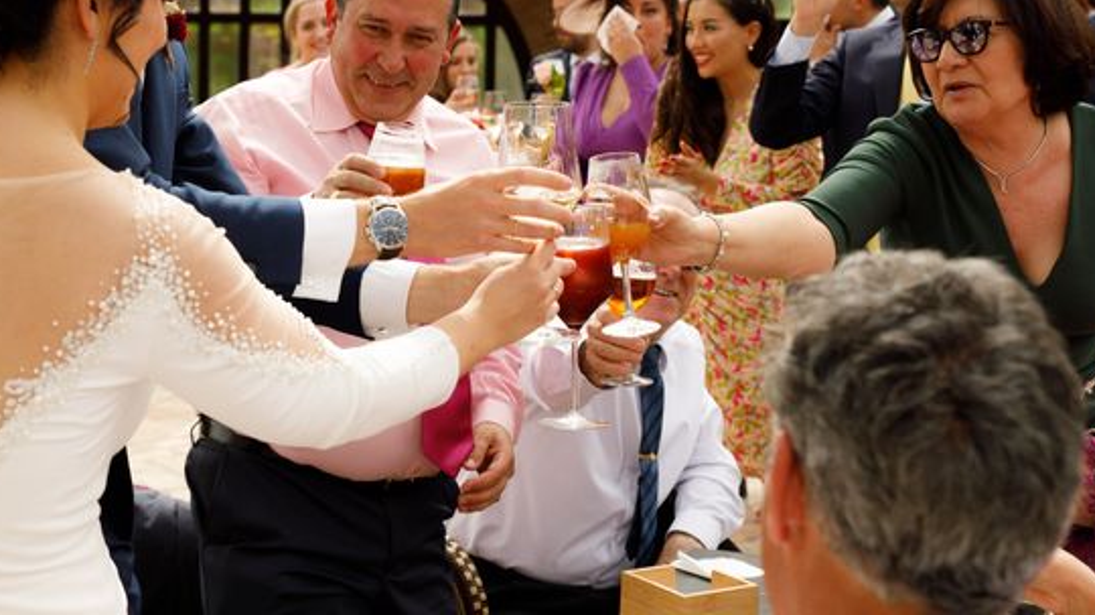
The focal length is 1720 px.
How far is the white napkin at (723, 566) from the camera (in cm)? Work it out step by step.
Opposite edges: (670, 563), (761, 567)
Actual size ≈ 14.2 cm
Size in pixels = √((761 - 670)² + (567 - 563)²) = 91 px
Depth = focal length × actual size / size in pixels = 1720 × 14.2 / 91 = 268.4 cm
